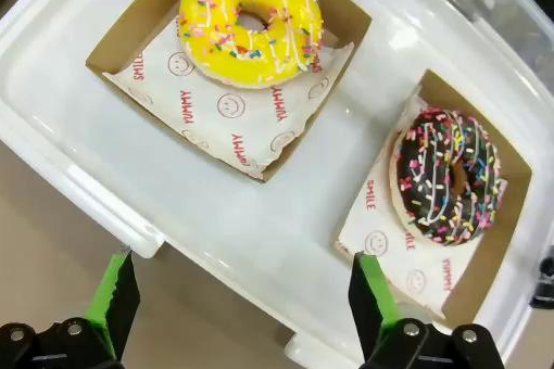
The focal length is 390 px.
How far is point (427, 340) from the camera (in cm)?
8.6
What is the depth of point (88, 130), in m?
0.241
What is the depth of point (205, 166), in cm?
24.8
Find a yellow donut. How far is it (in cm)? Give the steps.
Position in the image: (243, 58)
Edge pixels: (179, 22), (322, 22)
Size in the image = 322 - 179 = 143 px
Physical size ≈ 9.1 cm
Distance = focal length × physical size / size in the image = 390 × 9.1 / 143 = 24.8 cm
